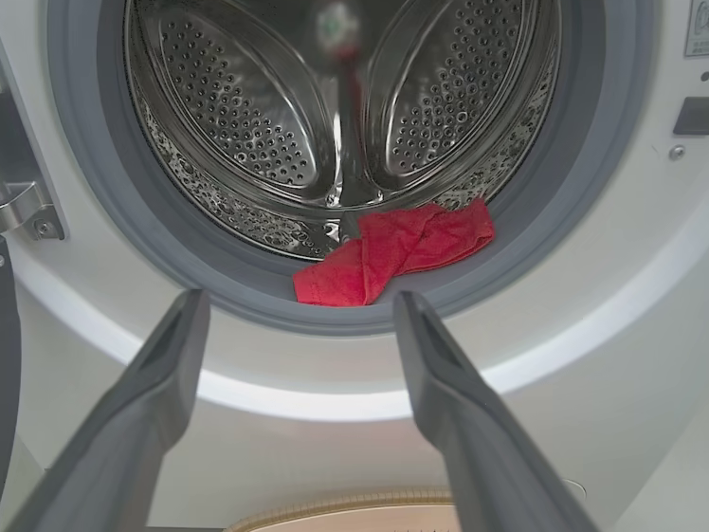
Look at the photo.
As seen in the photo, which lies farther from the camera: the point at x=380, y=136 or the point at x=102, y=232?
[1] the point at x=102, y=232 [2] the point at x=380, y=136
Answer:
2
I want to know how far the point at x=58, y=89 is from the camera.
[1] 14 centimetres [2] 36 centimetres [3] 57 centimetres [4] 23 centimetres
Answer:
4
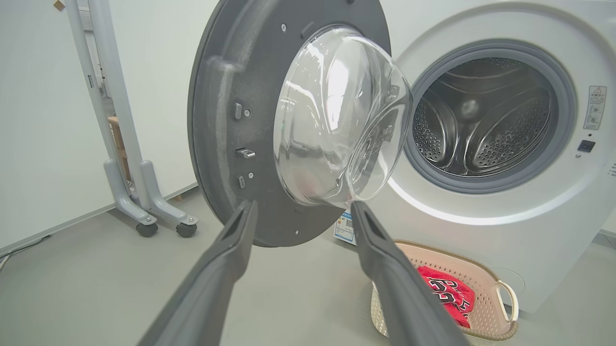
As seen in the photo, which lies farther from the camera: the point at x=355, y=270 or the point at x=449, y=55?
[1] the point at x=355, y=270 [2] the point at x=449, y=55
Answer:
1
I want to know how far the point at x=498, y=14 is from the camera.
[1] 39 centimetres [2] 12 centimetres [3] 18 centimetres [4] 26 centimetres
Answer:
1
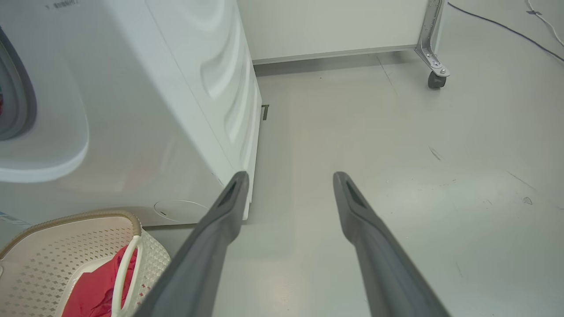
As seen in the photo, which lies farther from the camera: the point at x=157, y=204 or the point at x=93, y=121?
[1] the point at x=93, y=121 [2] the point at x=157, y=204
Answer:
2
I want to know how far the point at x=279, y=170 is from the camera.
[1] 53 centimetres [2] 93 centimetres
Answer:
1
